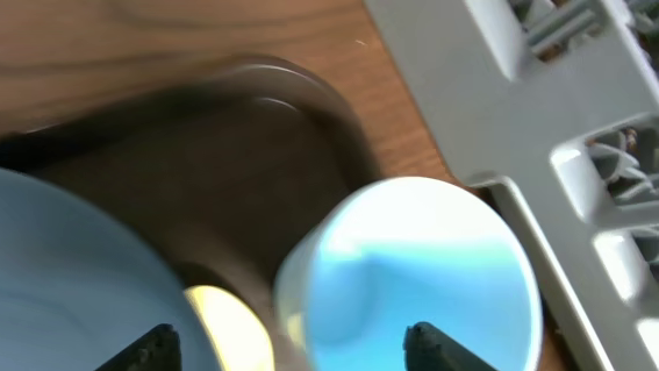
Where should a text box go to avoid covering the brown serving tray @ (219, 161), left or right? Format: JSON
Answer:
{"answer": "right"}
Which half of the frame is the better place to drop a tool that must not touch the part of the brown serving tray @ (219, 161), right or left? Format: JSON
Answer:
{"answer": "right"}
